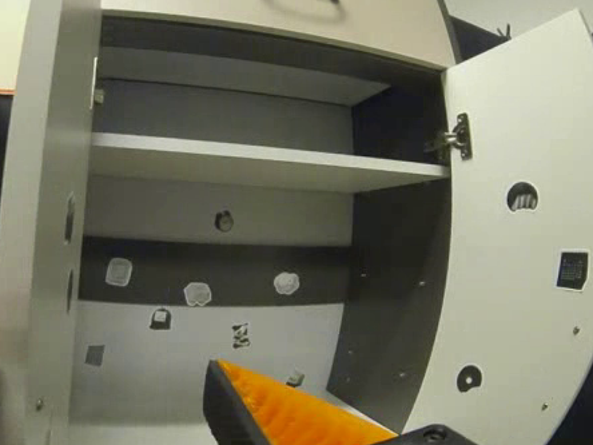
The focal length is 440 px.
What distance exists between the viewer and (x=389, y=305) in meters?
0.666

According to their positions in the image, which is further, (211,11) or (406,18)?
(406,18)

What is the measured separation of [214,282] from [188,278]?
0.043 metres

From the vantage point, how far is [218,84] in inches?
25.47

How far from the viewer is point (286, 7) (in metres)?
0.446

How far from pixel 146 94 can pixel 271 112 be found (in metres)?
0.216

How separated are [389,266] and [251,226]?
24.1 cm

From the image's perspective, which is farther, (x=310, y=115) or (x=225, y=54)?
(x=310, y=115)

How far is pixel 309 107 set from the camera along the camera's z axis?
29.02 inches

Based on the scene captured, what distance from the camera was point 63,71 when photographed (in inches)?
5.98

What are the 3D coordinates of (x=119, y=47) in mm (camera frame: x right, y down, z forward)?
(-206, -250, 458)

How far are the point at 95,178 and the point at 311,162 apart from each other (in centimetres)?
34.0

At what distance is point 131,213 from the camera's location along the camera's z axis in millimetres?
620

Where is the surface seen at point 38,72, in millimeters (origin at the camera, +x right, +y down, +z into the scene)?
(-90, -63, 125)

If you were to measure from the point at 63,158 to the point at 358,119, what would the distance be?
65.5 cm

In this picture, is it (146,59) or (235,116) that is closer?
(146,59)

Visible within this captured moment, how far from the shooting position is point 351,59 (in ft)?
1.687

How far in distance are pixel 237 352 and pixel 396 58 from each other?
1.853 feet

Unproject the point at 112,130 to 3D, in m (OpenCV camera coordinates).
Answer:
(-0.281, -0.165, 0.605)

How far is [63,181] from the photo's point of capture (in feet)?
0.622

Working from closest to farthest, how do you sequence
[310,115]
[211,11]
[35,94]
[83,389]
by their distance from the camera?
[35,94] → [211,11] → [83,389] → [310,115]

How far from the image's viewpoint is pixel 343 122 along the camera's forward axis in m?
0.767

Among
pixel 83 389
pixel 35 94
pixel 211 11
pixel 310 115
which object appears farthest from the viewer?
pixel 310 115
